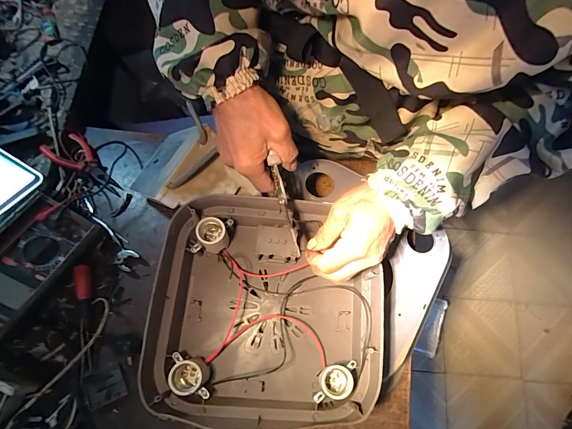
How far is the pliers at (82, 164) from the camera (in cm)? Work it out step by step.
Edges: (68, 132), (119, 197)
Physical size across the line of sight ≈ 14.8 cm
Apparent size = √((119 − 68)² + (197 − 132)²) = 83 px
Focal length ≈ 310 px
Distance from the camera = focal length × physical size ÷ apparent size = 310 × 14.8 ÷ 83 = 55.3 cm
